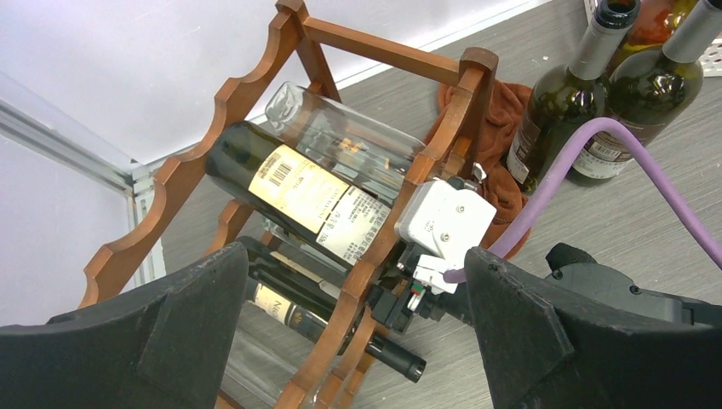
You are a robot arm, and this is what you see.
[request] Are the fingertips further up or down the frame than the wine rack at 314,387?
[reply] Up.
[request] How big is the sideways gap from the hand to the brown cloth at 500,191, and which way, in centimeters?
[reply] 19.3 centimeters right.
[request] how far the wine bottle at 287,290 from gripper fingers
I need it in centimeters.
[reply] 33.3 centimeters.
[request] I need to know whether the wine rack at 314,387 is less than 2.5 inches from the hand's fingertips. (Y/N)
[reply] N.
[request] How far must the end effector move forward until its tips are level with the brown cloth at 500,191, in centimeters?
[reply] 25.6 centimeters.
